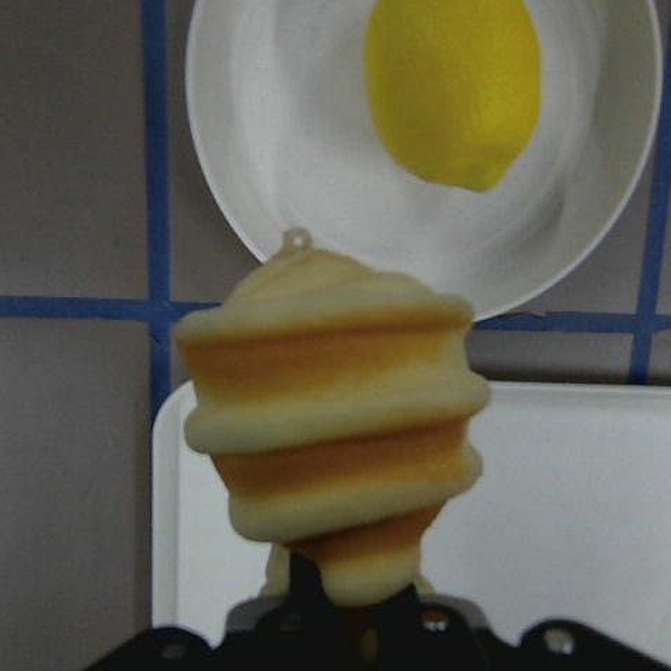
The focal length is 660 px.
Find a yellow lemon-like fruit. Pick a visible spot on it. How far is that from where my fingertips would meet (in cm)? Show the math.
Where the fingertips would meet: pixel (342, 568), depth: about 16.0 cm
Yellow lemon-like fruit: pixel (456, 75), depth: about 23.3 cm
Ahead = object depth - fingertip depth = 23.3 - 16.0 = 7.3 cm
Right of the fingertips: about 4.6 cm
Down from the fingertips: about -14.8 cm
Total distance = sqrt(ahead^2 + right^2 + down^2) = sqrt(7.3^2 + 4.6^2 + (-14.8)^2) = 17.1 cm
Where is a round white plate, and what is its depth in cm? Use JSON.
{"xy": [264, 133], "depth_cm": 29.1}
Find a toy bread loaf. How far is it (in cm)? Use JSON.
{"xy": [327, 431], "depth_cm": 12.3}
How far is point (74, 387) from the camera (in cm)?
31.7
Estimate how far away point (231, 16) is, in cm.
27.1
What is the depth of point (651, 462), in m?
0.34
